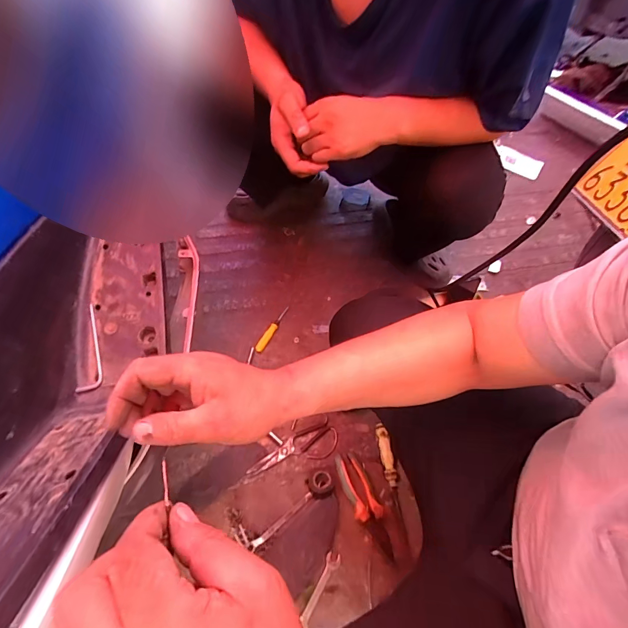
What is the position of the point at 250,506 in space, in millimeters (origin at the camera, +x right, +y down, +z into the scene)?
(-128, 385, 729)

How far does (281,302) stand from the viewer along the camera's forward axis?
982 mm

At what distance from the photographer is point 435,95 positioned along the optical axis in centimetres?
54.4

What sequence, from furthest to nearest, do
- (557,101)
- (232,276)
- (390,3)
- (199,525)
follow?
(557,101) > (232,276) > (390,3) > (199,525)

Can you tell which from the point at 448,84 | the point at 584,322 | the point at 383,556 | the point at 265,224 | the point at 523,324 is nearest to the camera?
the point at 584,322

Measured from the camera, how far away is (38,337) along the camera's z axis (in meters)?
0.44

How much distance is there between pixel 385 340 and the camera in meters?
0.39

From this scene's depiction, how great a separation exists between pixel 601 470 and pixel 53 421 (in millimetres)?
522

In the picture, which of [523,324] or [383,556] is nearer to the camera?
[523,324]

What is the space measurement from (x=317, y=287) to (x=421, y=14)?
64.1 centimetres

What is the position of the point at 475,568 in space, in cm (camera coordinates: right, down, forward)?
(18.1, 28.5, 40.9)

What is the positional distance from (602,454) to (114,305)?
0.58 metres

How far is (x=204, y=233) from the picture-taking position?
3.483 feet

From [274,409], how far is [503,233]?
1178 millimetres

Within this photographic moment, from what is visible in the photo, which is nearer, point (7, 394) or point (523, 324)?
point (523, 324)

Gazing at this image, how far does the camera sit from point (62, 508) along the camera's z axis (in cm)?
25.3

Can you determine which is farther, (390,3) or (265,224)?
(265,224)

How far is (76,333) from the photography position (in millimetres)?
508

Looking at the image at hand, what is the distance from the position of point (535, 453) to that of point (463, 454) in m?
0.08

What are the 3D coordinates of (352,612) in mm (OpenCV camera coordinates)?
(72, 562, 688)

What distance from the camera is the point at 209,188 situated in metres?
1.03

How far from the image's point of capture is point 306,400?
0.34 meters

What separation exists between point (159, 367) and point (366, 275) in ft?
2.63
